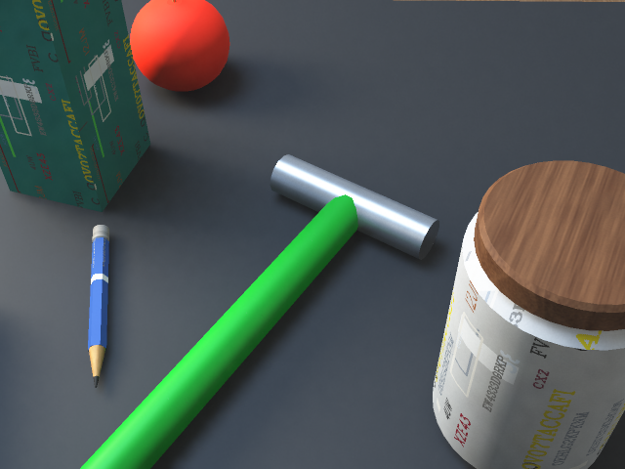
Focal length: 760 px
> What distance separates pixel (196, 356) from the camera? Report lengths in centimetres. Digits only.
39.1
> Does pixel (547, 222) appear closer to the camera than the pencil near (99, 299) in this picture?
yes
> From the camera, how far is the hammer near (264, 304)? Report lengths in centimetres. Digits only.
41.6
